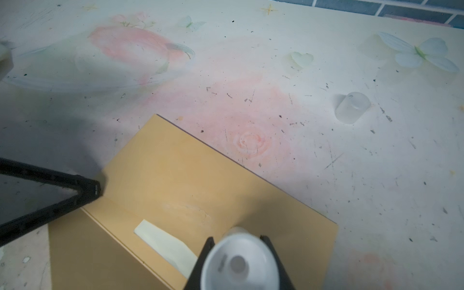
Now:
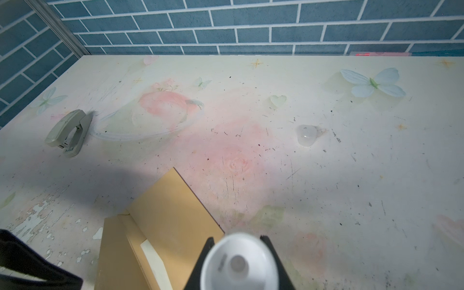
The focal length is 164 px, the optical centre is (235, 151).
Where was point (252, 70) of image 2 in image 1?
[264, 18]
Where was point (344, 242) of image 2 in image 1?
[419, 269]
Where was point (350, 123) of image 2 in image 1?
[400, 98]
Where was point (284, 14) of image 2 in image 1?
out of view
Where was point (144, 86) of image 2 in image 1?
[100, 17]
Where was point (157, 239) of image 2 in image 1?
[108, 264]
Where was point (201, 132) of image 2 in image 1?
[190, 91]
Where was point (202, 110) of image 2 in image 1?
[192, 60]
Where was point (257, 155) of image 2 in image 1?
[278, 131]
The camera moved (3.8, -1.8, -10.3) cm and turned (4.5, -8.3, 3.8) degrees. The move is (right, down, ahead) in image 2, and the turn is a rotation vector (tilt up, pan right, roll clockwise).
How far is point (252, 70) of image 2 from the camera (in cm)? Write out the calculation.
Match in image 1: (264, 18)
Lens distortion: small, but non-square pixels can throw off triangulation
Estimated depth ≈ 40.5 cm
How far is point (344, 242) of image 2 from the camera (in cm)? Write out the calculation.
Match in image 1: (419, 269)
Lens distortion: small, but non-square pixels can throw off triangulation
Estimated depth ≈ 20.6 cm
